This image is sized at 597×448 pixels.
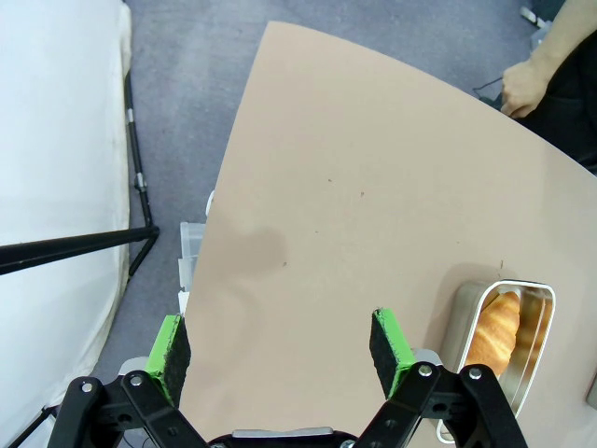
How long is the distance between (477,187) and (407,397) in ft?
0.99

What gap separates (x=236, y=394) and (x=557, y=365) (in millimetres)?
450

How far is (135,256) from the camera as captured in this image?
1097 millimetres

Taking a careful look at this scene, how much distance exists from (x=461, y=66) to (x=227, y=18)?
101.0 cm

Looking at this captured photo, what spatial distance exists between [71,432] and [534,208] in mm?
448

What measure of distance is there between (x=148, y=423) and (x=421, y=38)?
1550 mm

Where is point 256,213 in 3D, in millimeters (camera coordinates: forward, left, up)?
(293, 36, 14)

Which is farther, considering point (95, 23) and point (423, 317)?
point (95, 23)

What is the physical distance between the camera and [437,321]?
326 millimetres

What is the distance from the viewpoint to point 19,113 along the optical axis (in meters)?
0.51

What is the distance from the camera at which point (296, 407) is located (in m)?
0.31

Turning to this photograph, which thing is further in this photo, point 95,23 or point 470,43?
point 470,43

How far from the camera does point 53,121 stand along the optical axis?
2.140 feet

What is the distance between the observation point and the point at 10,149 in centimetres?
50.0

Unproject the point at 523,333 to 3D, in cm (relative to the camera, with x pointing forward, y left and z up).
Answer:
(32.2, -26.4, -12.3)

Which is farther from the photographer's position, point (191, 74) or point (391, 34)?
point (391, 34)

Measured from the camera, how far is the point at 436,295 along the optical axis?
1.063 feet

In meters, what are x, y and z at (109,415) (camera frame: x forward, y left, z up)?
(0.083, 0.059, -0.058)

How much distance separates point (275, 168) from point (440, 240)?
17.8 centimetres

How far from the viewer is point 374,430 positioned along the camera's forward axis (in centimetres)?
7.1

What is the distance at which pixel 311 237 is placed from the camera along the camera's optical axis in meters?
0.30

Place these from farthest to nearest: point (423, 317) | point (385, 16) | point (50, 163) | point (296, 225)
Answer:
point (385, 16) > point (50, 163) > point (423, 317) > point (296, 225)

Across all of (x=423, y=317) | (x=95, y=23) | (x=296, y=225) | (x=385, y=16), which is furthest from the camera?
(x=385, y=16)
